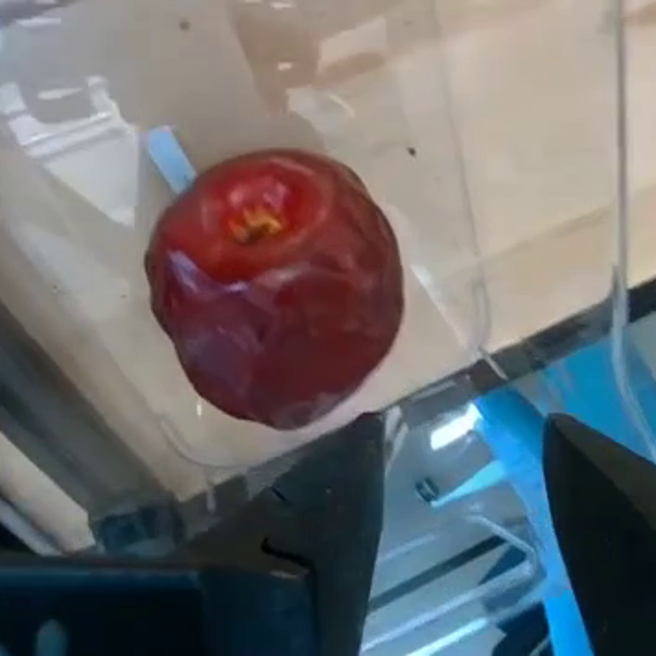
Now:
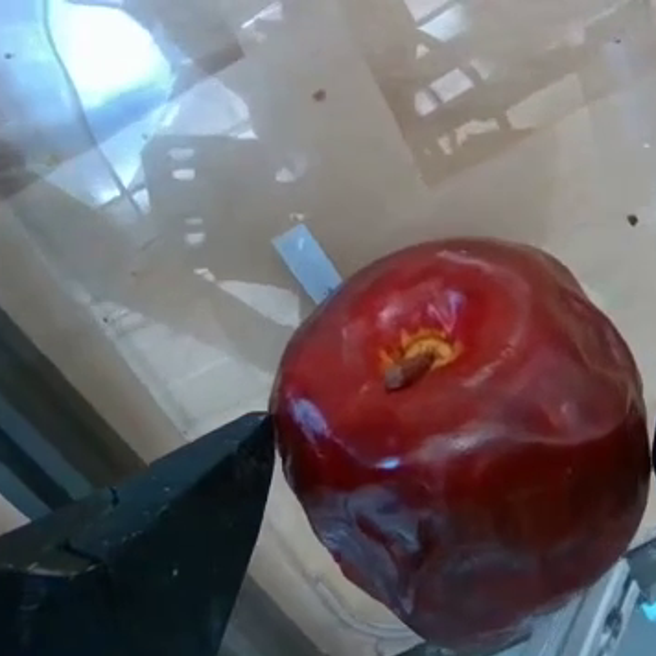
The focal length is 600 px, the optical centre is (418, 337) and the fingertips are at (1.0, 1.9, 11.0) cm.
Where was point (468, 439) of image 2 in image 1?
[290, 273]
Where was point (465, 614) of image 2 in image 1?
[282, 389]
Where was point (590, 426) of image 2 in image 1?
[363, 269]
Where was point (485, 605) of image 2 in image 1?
[295, 383]
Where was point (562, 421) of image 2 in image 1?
[347, 265]
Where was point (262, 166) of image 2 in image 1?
[134, 79]
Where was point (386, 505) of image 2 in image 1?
[236, 311]
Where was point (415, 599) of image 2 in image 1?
[253, 373]
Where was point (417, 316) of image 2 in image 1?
[256, 200]
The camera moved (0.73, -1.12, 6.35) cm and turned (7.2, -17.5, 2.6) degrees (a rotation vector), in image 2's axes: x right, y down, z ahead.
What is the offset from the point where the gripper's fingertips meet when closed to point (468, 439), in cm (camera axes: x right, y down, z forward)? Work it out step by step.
Same point in image 1: (290, 273)
Lens distortion: small
Without the rotation = (290, 273) rotated by (-7.2, 17.5, -2.6) degrees = (475, 351)
Disparity in y = 351 - 439 = -88 px
Pixels from centre = 351 - 337 = 14 px
Depth = (focal length * move down - pixels from centre * move ahead) / disparity = (600 * (-1.12) - 14 * 6.35) / (-88) = (-672 - 88.9) / (-88) = -760.9 / (-88) = 8.6 cm
Right of the camera = (x - centre x) * depth / focal length = (468 - 418) * 8.6 / 600 = 0.7 cm
Down from the camera = (y - centre y) * depth / focal length = (439 - 337) * 8.6 / 600 = 1.5 cm
Offset = (right, down, depth) - fingertips = (0.7, 1.5, 8.6) - (1.0, 1.9, 11.0) = (-0.3, -0.4, -2.4) cm
Between the fingers? maybe
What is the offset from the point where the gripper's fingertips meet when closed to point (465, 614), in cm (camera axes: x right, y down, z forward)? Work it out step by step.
Same point in image 1: (282, 389)
Lens distortion: small
Without the rotation = (282, 389) rotated by (-7.2, 17.5, -2.6) degrees = (471, 467)
Disparity in y = 467 - 614 = -147 px
Pixels from centre = 467 - 337 = 130 px
Depth = (focal length * move down - pixels from centre * move ahead) / disparity = (600 * (-1.12) - 130 * 6.35) / (-147) = (-672 - 825.5) / (-147) = -1497.5 / (-147) = 10.2 cm
Right of the camera = (x - centre x) * depth / focal length = (465 - 418) * 10.2 / 600 = 0.8 cm
Down from the camera = (y - centre y) * depth / focal length = (614 - 337) * 10.2 / 600 = 4.7 cm
Offset = (right, down, depth) - fingertips = (0.8, 4.7, 10.2) - (1.0, 1.9, 11.0) = (-0.2, 2.8, -0.8) cm
Between the fingers? no
